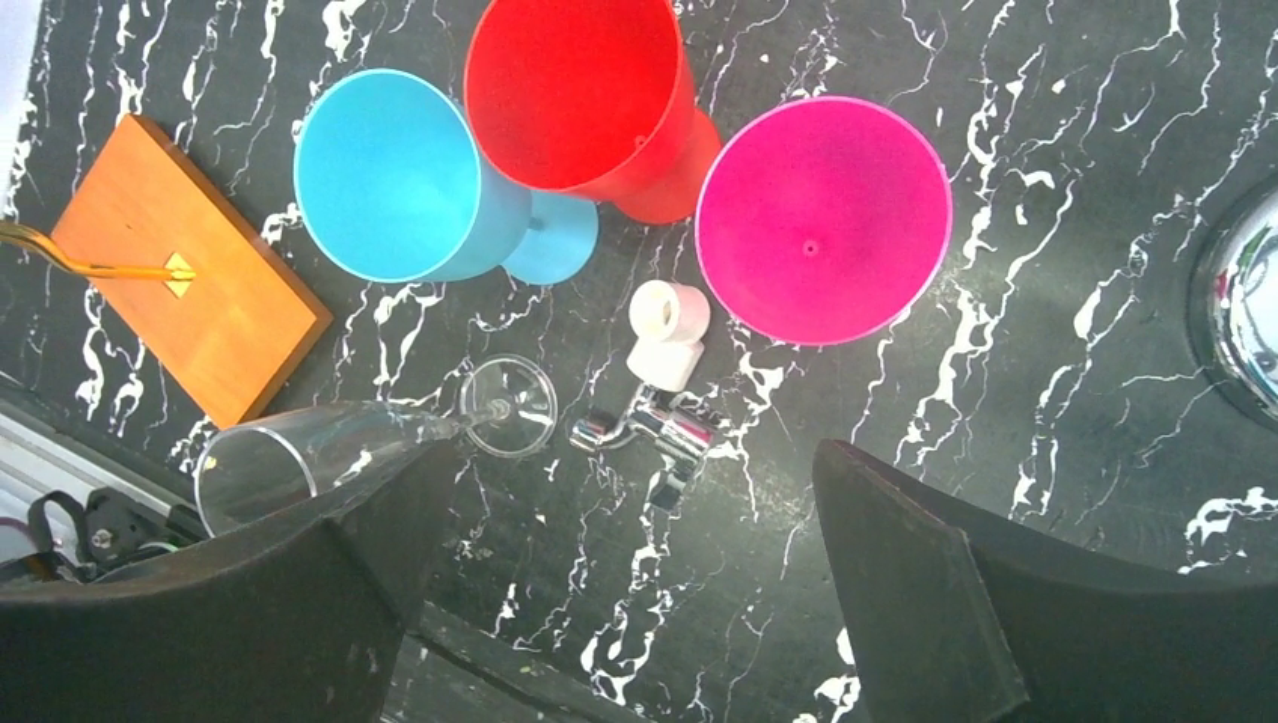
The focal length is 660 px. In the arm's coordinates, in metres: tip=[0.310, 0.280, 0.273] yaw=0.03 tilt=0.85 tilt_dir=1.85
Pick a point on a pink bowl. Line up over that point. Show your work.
Pink bowl: pixel (823, 207)
Spot straight below the gripper: (745, 376)
Offset right in the image ≈ 0.045 m
Offset up in the image ≈ 0.084 m
Image right, in the arm's axes = (cos(yaw), sin(yaw)) = (cos(0.03), sin(0.03)) = (1.000, 0.030)
Image up, in the arm's axes = (-sin(yaw), cos(yaw)) = (-0.030, 1.000)
Move = offset right × image right + offset up × image up = 0.045 × (1.000, 0.030) + 0.084 × (-0.030, 1.000) = (0.042, 0.085) m
Goal = tip + move = (0.310, 0.280) + (0.042, 0.085) = (0.352, 0.365) m
Length of the move = √(0.042² + 0.085²) = 0.095 m
Already lined up (within 0.02 m)? 0.095 ≥ 0.02, so no
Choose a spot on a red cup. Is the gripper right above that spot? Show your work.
Red cup: pixel (593, 128)
Spot straight below the gripper: (745, 376)
Offset right in the image ≈ -0.062 m
Offset up in the image ≈ 0.124 m
Image right, in the arm's axes = (cos(yaw), sin(yaw)) = (cos(0.03), sin(0.03)) = (1.000, 0.030)
Image up, in the arm's axes = (-sin(yaw), cos(yaw)) = (-0.030, 1.000)
Move = offset right × image right + offset up × image up = -0.062 × (1.000, 0.030) + 0.124 × (-0.030, 1.000) = (-0.066, 0.122) m
Goal = tip + move = (0.310, 0.280) + (-0.066, 0.122) = (0.244, 0.402) m
Length of the move = √((-0.066)² + 0.122²) = 0.139 m
Lined up (within 0.02 m)? 0.139 ≥ 0.02, so no
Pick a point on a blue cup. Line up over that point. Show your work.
Blue cup: pixel (415, 217)
Spot straight below the gripper: (745, 376)
Offset right in the image ≈ -0.147 m
Offset up in the image ≈ 0.083 m
Image right, in the arm's axes = (cos(yaw), sin(yaw)) = (cos(0.03), sin(0.03)) = (1.000, 0.030)
Image up, in the arm's axes = (-sin(yaw), cos(yaw)) = (-0.030, 1.000)
Move = offset right × image right + offset up × image up = -0.147 × (1.000, 0.030) + 0.083 × (-0.030, 1.000) = (-0.149, 0.079) m
Goal = tip + move = (0.310, 0.280) + (-0.149, 0.079) = (0.161, 0.359) m
Length of the move = √((-0.149)² + 0.079²) = 0.169 m
Already lined up (within 0.02 m)? 0.169 ≥ 0.02, so no
